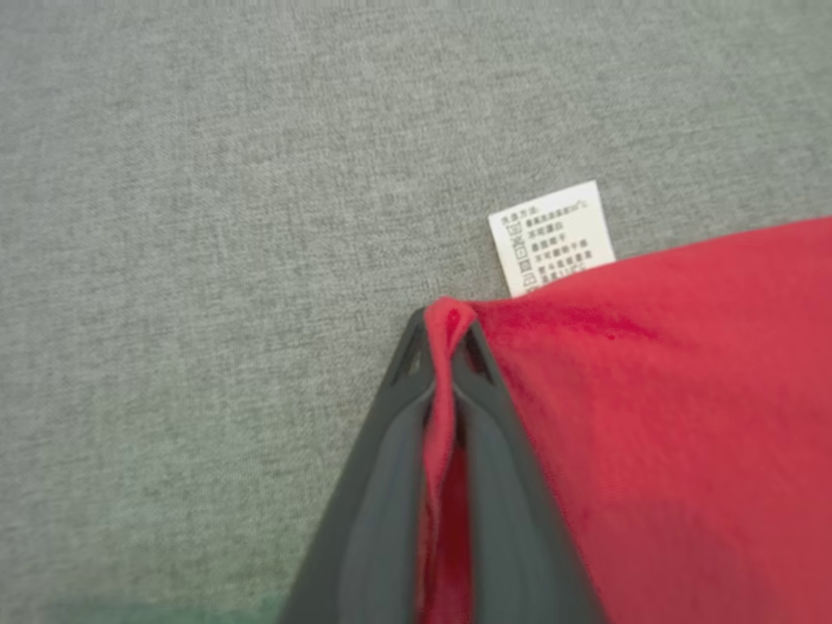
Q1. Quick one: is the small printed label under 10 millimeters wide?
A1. no

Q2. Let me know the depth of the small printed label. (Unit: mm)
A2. The small printed label sits about 98 millimeters away.

